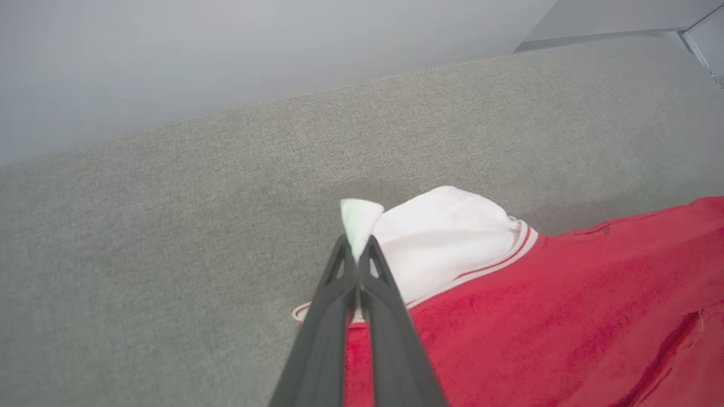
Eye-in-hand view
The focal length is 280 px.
The distance separating the pale wall at (x=169, y=57) and the point at (x=151, y=293) is roughly 27 cm.
Between the point at (x=151, y=293) and the pale wall at (x=169, y=57), the one that comes first in depth is the point at (x=151, y=293).
The distance between the lens and the point at (x=538, y=136) is 29 cm.
The camera sees the point at (x=564, y=102) at a depth of 32 cm.
In camera coordinates, the point at (x=485, y=77) has a depth of 31 cm.
The actual distance between the point at (x=485, y=77) and the point at (x=538, y=136) is close to 9 cm.
